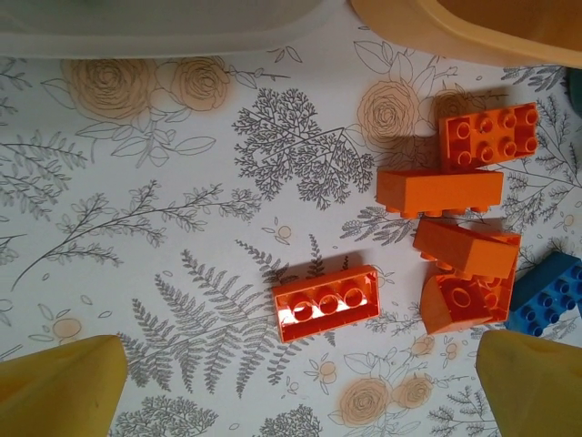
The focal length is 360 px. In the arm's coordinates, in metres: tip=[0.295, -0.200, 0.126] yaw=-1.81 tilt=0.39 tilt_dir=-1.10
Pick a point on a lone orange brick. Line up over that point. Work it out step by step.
Lone orange brick: at (326, 303)
Where the gripper would land: (239, 243)
Offset right in the image ≈ 0.049 m
Offset up in the image ≈ -0.042 m
Image right, in the arm's axes = (cos(yaw), sin(yaw)) = (cos(-1.81), sin(-1.81)) = (-0.237, -0.972)
Image up, in the arm's axes = (-sin(yaw), cos(yaw)) = (0.972, -0.237)
Move = offset right × image right + offset up × image up = 0.049 × (-0.237, -0.972) + (-0.042) × (0.972, -0.237) = (-0.052, -0.038) m
New position = tip + move = (0.295, -0.200) + (-0.052, -0.038) = (0.243, -0.238) m
Length of the move = √((-0.052)² + (-0.038)²) = 0.064 m
Lined up before moving (within 0.02 m)? 0.064 ≥ 0.02, so no
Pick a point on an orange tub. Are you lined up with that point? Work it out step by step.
Orange tub: at (427, 23)
Where the gripper would land: (239, 243)
Offset right in the image ≈ 0.071 m
Offset up in the image ≈ 0.099 m
Image right, in the arm's axes = (cos(yaw), sin(yaw)) = (cos(-1.81), sin(-1.81)) = (-0.237, -0.972)
Image up, in the arm's axes = (-sin(yaw), cos(yaw)) = (0.972, -0.237)
Move = offset right × image right + offset up × image up = 0.071 × (-0.237, -0.972) + 0.099 × (0.972, -0.237) = (0.079, -0.092) m
New position = tip + move = (0.295, -0.200) + (0.079, -0.092) = (0.374, -0.292) m
Length of the move = √(0.079² + (-0.092)²) = 0.121 m
Lined up (within 0.02 m)? 0.121 ≥ 0.02, so no
